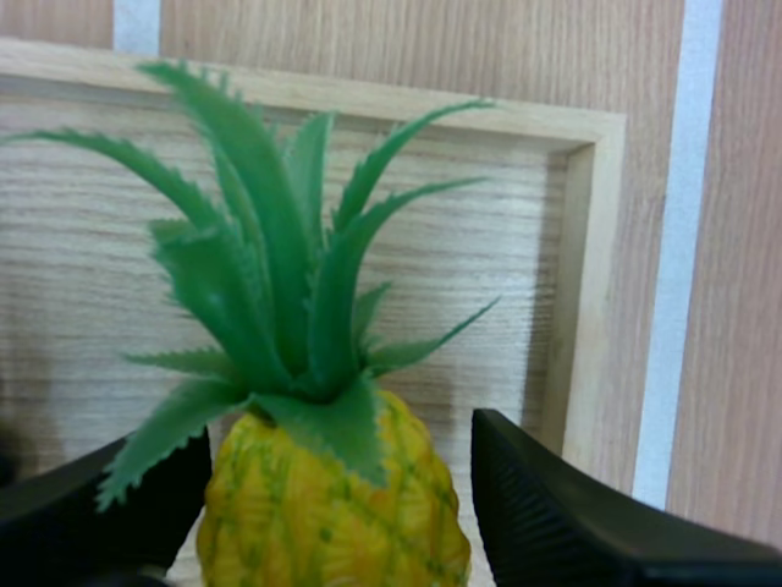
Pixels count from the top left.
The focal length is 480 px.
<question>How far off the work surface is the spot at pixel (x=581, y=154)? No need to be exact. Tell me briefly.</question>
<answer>It's 17 mm up.</answer>
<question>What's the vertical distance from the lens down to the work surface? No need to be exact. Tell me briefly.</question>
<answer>It's 140 mm up.</answer>
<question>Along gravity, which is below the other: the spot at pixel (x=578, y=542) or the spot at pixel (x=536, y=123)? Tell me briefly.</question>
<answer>It's the spot at pixel (x=536, y=123).</answer>
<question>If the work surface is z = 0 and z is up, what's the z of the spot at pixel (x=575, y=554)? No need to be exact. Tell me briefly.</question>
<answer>Its height is 84 mm.</answer>
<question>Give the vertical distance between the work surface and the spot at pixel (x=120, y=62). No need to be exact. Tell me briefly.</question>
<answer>Its height is 24 mm.</answer>
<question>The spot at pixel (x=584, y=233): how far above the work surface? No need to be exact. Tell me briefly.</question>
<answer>Its height is 22 mm.</answer>
